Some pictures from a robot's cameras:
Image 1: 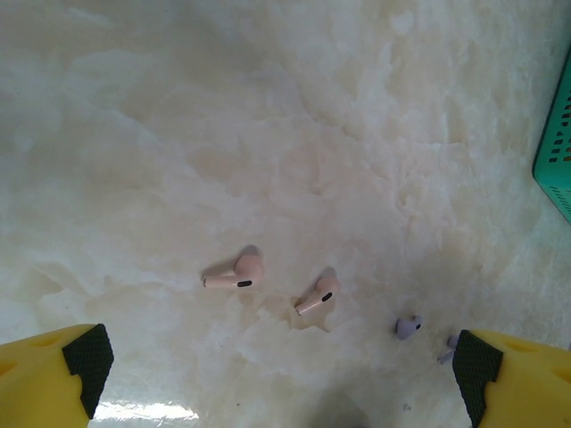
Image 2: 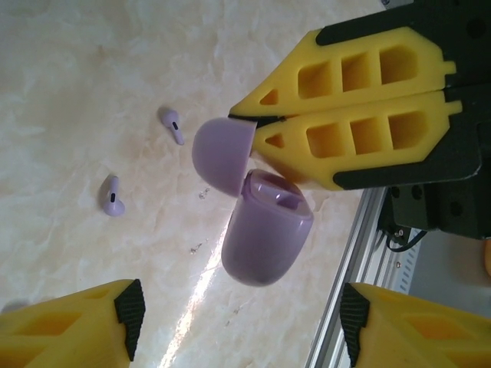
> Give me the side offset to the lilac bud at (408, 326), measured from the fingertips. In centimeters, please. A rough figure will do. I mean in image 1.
right: 10 cm
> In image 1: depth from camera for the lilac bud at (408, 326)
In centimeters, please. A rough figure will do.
27 cm
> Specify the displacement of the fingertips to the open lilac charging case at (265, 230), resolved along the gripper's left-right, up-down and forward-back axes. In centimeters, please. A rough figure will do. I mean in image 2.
right: 1 cm, up: 3 cm and back: 0 cm
